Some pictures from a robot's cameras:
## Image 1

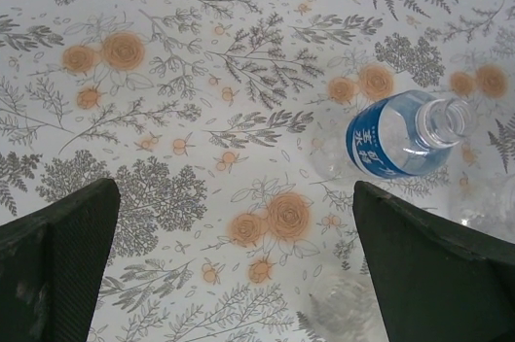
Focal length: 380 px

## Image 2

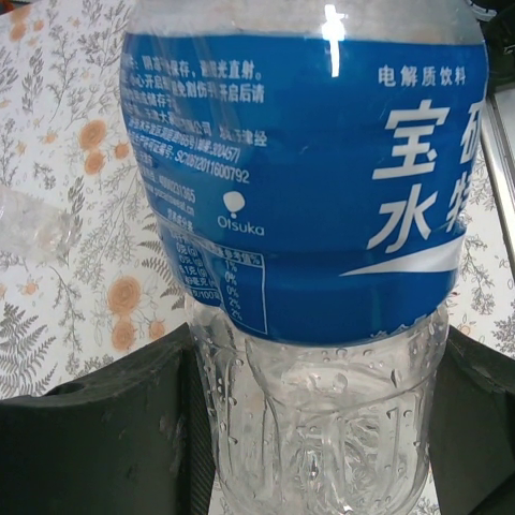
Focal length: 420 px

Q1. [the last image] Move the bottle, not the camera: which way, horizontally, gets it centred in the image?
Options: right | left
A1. right

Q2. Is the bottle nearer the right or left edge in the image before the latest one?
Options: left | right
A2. right

